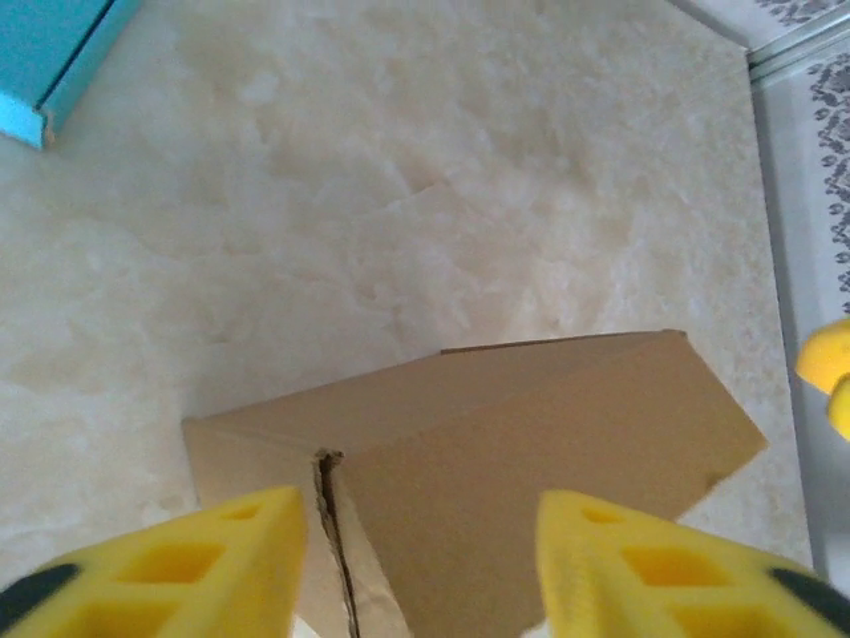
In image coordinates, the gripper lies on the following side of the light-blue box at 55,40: right.
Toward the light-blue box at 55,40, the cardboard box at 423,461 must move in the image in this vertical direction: up.
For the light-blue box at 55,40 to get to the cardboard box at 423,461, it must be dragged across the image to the right.
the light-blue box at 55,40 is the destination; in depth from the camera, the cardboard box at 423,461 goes farther
